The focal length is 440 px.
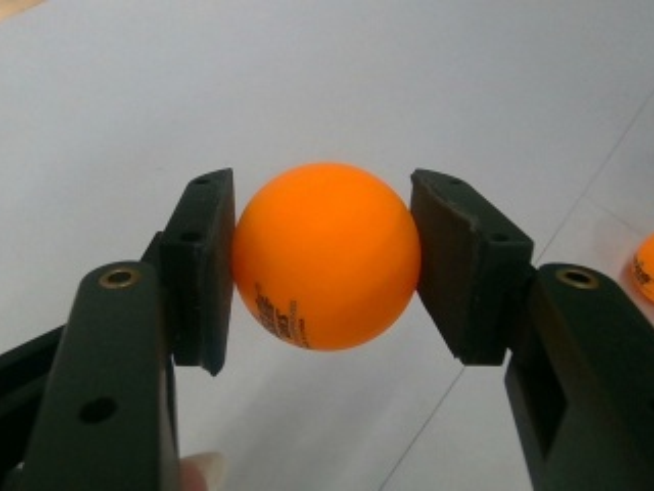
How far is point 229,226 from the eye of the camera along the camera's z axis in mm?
106

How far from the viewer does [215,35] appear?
0.26 meters

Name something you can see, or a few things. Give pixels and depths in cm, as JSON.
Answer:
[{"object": "orange ball", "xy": [325, 256], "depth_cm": 9.6}]

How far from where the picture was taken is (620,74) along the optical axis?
307mm

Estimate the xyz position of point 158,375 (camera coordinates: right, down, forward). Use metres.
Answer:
(-0.022, 0.017, 0.057)

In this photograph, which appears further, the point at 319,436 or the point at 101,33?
the point at 101,33

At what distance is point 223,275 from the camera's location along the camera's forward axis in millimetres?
93

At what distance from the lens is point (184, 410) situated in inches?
6.16

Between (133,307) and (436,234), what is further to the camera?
(436,234)

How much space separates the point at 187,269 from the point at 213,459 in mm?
100

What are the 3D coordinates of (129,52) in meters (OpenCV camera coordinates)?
(-0.111, -0.108, 0.239)

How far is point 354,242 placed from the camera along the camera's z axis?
97 mm

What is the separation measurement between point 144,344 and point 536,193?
0.754 ft

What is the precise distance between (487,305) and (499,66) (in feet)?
0.82

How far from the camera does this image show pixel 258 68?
0.814ft

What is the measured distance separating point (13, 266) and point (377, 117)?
190 millimetres

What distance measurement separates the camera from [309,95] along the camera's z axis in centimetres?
24.5
